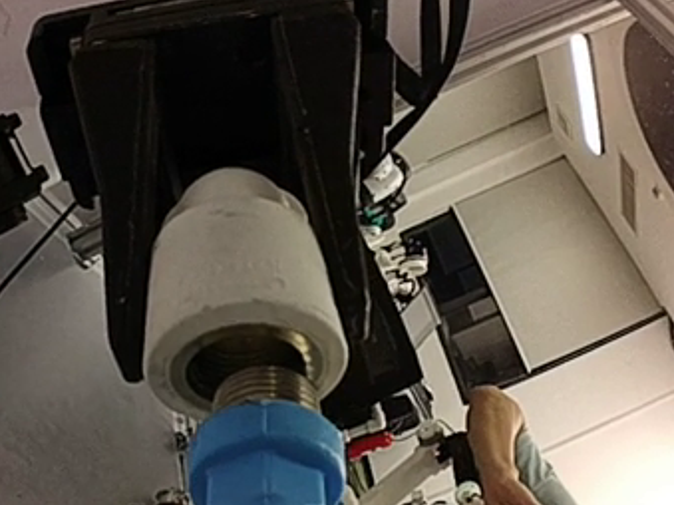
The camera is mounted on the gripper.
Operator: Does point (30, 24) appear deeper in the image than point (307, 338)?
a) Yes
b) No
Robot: a) Yes
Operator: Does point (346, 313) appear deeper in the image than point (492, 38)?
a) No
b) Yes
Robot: a) No
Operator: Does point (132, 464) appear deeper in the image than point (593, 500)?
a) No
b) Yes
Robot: a) No
